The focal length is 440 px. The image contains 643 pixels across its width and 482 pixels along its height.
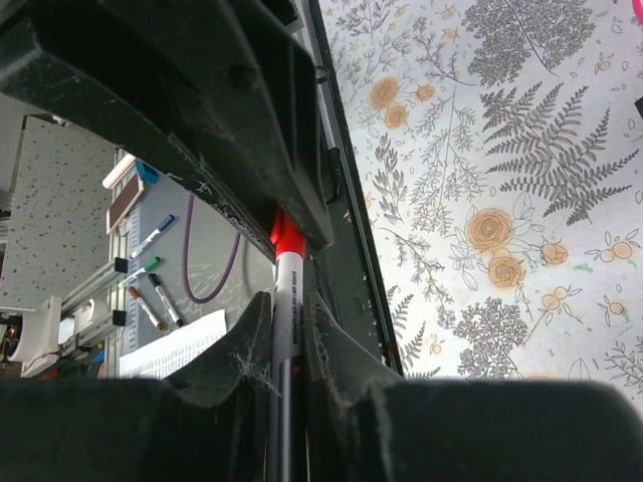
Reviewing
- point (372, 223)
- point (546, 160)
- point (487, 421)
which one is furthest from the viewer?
point (372, 223)

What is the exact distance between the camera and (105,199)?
2.356 m

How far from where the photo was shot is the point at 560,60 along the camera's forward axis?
1.300ft

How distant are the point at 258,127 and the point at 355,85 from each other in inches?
17.52

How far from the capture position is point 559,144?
379mm

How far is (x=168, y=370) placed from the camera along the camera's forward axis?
63.8 cm

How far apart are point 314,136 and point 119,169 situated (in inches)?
33.24

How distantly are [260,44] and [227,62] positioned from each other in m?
0.038

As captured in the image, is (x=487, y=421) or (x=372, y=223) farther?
(x=372, y=223)

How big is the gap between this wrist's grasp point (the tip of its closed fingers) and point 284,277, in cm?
0.8

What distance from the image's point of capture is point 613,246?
33.6 centimetres

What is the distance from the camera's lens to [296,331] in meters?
0.128

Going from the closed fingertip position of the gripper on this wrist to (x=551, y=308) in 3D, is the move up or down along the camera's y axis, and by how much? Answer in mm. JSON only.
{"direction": "down", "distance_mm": 33}

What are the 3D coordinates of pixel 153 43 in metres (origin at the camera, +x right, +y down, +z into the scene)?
(-0.044, -0.051, 0.109)

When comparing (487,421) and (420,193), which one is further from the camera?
(420,193)

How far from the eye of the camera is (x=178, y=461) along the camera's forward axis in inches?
1.27

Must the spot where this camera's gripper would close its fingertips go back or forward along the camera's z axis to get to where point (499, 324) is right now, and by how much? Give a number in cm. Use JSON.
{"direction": "forward", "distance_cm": 22.3}

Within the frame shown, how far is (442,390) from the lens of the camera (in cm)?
3.4

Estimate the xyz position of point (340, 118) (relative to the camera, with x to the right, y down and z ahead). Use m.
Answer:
(0.022, -0.153, 0.551)

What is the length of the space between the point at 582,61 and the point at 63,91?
413 millimetres

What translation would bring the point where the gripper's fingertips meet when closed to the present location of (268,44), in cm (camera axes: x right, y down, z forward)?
(-0.7, -9.0, 0.5)

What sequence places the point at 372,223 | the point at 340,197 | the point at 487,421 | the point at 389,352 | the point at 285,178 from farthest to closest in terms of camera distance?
the point at 340,197, the point at 372,223, the point at 389,352, the point at 285,178, the point at 487,421

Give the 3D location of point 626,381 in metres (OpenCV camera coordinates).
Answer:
(0.209, 0.097, 0.311)

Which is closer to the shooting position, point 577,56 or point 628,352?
point 628,352

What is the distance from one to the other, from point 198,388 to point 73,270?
7.608ft

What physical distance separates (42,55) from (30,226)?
7.636 ft

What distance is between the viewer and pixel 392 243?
457 mm
